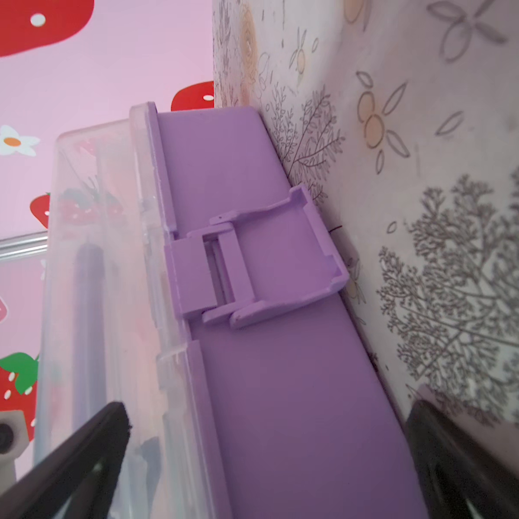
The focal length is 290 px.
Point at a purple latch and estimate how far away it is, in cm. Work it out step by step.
Position in the image: (214, 276)
Opposite edges: (172, 293), (328, 235)
Size in the image = sqrt((328 - 172)^2 + (293 - 235)^2) = 166 px
Actual size ≈ 6.6 cm
Depth = focal length * actual size / size in the image = 290 * 6.6 / 166 = 11.5 cm
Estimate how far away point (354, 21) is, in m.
0.088
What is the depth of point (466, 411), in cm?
7.9
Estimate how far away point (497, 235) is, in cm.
6.1
